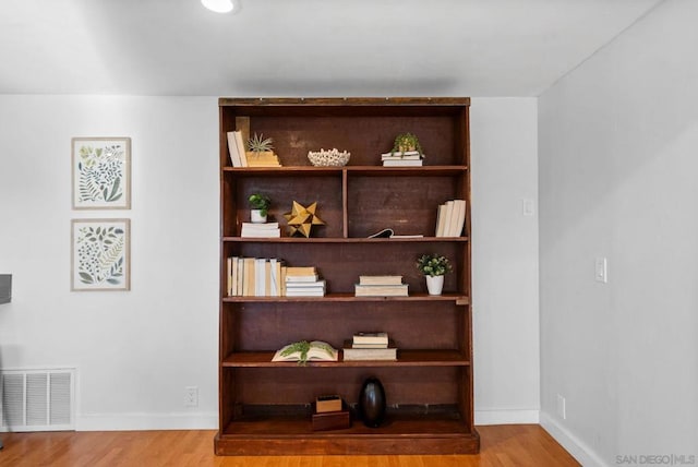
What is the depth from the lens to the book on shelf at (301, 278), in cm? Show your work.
Edges: (285, 278), (318, 277)
Physical span across the view ≈ 21.6 cm
Apparent span = √((318 − 285)² + (278 − 277)²) = 33 px
Focal length ≈ 470 px
Depth = focal length × physical span ÷ apparent span = 470 × 21.6 ÷ 33 = 307.6 cm
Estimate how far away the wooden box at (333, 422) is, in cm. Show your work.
Edges: (311, 423), (350, 418)
Physical span across the view ≈ 25.0 cm
Apparent span = √((350 − 311)² + (423 − 418)²) = 39 px
Depth = focal length × physical span ÷ apparent span = 470 × 25.0 ÷ 39 = 301.3 cm
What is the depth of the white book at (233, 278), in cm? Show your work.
Edges: (233, 256), (232, 296)
Physical span across the view ≈ 25.3 cm
Apparent span = √((233 − 232)² + (296 − 256)²) = 40 px
Depth = focal length × physical span ÷ apparent span = 470 × 25.3 ÷ 40 = 297.3 cm
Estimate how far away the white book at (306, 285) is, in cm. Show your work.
Edges: (285, 286), (326, 284)
Physical span across the view ≈ 25.9 cm
Apparent span = √((326 − 285)² + (286 − 284)²) = 41 px
Depth = focal length × physical span ÷ apparent span = 470 × 25.9 ÷ 41 = 296.9 cm
